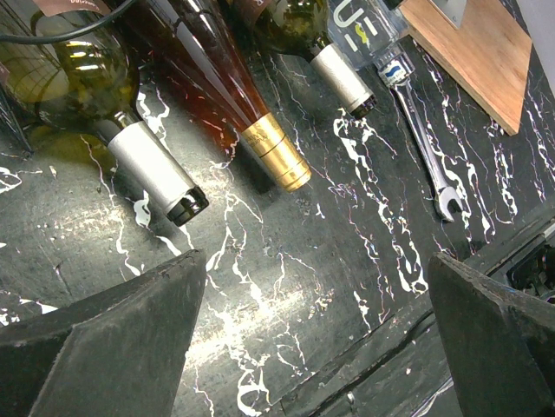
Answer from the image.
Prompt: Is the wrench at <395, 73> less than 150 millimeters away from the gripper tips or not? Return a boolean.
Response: false

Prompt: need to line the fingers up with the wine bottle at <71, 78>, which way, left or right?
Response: left

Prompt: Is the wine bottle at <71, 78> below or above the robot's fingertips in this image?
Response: above

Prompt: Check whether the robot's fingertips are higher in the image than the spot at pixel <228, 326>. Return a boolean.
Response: true

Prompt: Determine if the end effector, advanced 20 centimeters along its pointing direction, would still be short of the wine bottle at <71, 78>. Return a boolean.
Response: false

